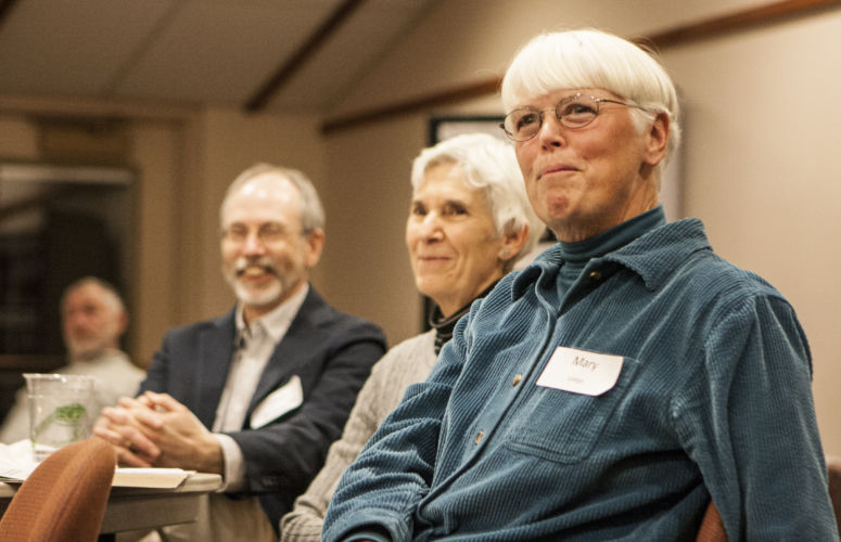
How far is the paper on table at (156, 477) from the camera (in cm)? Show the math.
Opposite edges: (113, 475), (191, 476)
True size ~ 10.5 cm
Apparent size = sqrt((191 - 113)**2 + (476 - 475)**2) = 78 px
Focal length ~ 2950 px
Depth = focal length * true size / apparent size = 2950 * 10.5 / 78 = 397.1 cm
